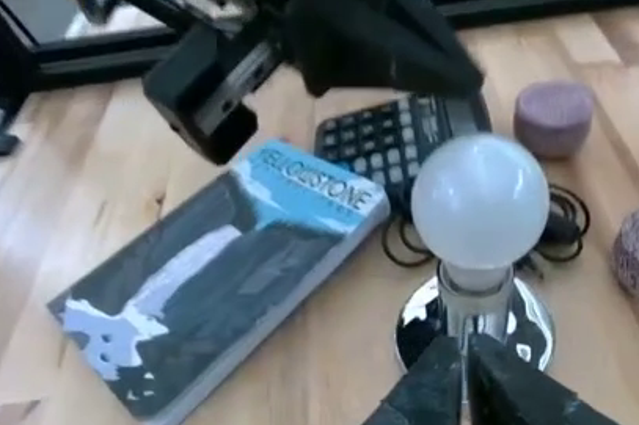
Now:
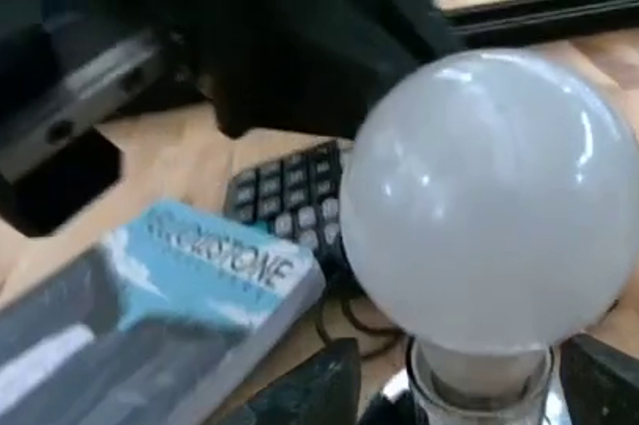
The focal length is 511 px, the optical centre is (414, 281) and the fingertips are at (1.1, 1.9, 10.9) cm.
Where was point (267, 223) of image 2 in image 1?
[349, 163]
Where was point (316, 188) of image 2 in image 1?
[382, 139]
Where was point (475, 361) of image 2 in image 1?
[471, 272]
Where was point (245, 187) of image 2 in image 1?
[330, 133]
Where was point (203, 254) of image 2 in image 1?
[307, 183]
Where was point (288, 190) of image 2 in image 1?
[362, 139]
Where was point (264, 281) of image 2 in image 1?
[352, 205]
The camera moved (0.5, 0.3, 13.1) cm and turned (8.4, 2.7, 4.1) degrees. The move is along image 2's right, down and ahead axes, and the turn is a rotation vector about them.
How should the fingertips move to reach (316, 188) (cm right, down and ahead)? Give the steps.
Same point in image 1: (382, 139)
Lens distortion: small
Corrected for the turn = (382, 139) rotated by (-8.4, -2.7, -4.1) degrees = (352, 220)
Disparity in x = 352 - 316 = 36 px
Pixels from centre = 352 - 414 = -62 px
Depth = (focal length * move right - pixels from centre * move ahead) / disparity = (511 * 0.5 - (-62) * 13.1) / 36 = (255.5 - (-812.2)) / 36 = 1067.7 / 36 = 29.7 cm
Right of the camera = (x - centre x) * depth / focal length = (316 - 414) * 29.7 / 511 = -5.7 cm
Down from the camera = (y - centre y) * depth / focal length = (188 - 281) * 29.7 / 511 = -5.4 cm
From the fingertips = (right, down, depth) - fingertips = (-5.7, -5.4, 29.7) - (1.1, 1.9, 10.9) = (-6.8, -7.3, 18.8) cm
Is that point where the fingertips would close? no
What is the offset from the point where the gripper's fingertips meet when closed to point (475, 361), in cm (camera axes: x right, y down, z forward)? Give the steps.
Same point in image 1: (471, 272)
Lens distortion: small
Corrected for the turn = (471, 272) rotated by (-8.4, -2.7, -4.1) degrees = (449, 344)
Disparity in x = 449 - 475 = -26 px
Pixels from centre = 449 - 414 = 35 px
Depth = (focal length * move right - pixels from centre * move ahead) / disparity = (511 * 0.5 - 35 * 13.1) / (-26) = (255.5 - 458.5) / (-26) = -203 / (-26) = 7.8 cm
Right of the camera = (x - centre x) * depth / focal length = (475 - 414) * 7.8 / 511 = 0.9 cm
Down from the camera = (y - centre y) * depth / focal length = (361 - 281) * 7.8 / 511 = 1.2 cm
From the fingertips = (right, down, depth) - fingertips = (0.9, 1.2, 7.8) - (1.1, 1.9, 10.9) = (-0.2, -0.7, -3.1) cm
Is that point where the fingertips would close? maybe
